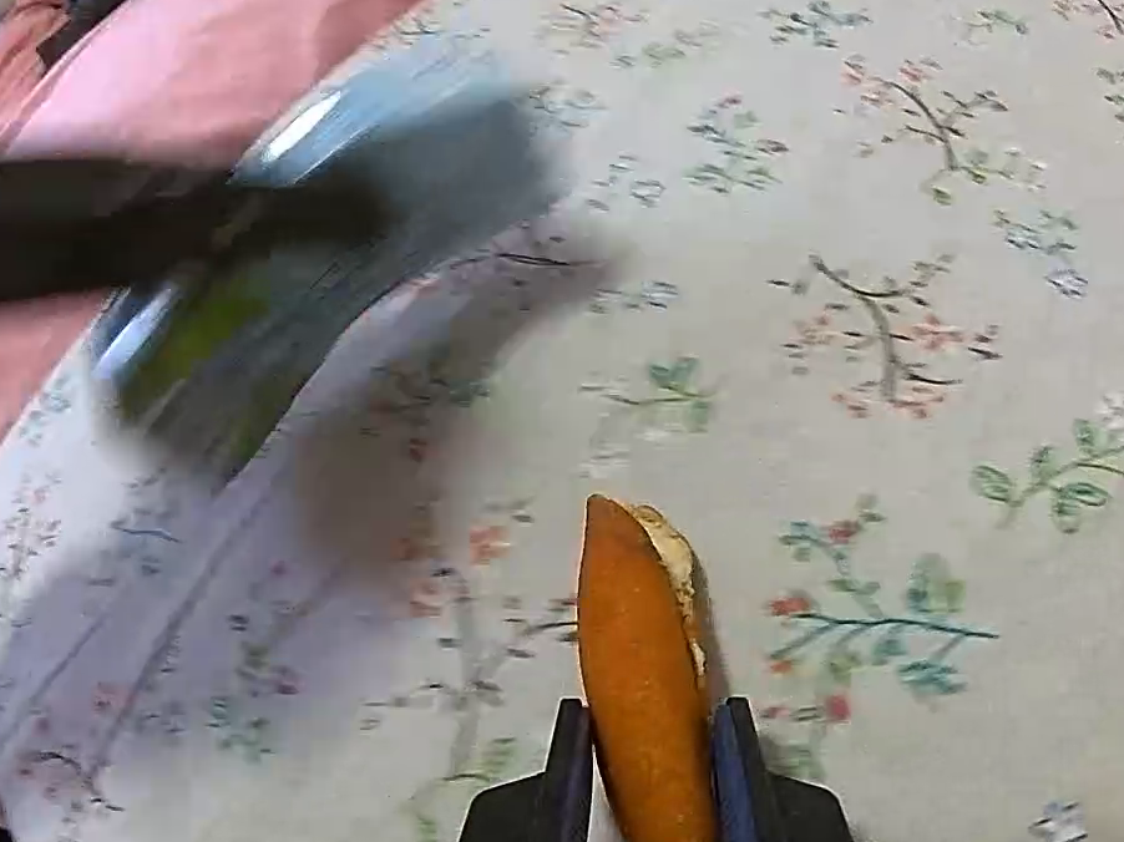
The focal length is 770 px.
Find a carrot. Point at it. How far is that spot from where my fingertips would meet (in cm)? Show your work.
Where the fingertips would meet: pixel (650, 743), depth ≈ 12.9 cm
Carrot: pixel (646, 696), depth ≈ 11.5 cm
Forward = object depth - fingertip depth = 11.5 - 12.9 = -1.4 cm
Right of the fingertips ≈ -0.1 cm
Down from the fingertips ≈ -1.1 cm
Straight-line distance = √(forward² + right² + down²) = √((-1.4)² + (-0.1)² + (-1.1)²) = 1.8 cm
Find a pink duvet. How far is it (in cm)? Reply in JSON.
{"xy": [258, 15], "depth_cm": 31.8}
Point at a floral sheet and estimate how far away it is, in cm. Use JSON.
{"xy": [1054, 353], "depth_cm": 15.1}
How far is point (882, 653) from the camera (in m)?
0.134
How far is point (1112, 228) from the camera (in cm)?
16.2
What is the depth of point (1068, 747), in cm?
11.6
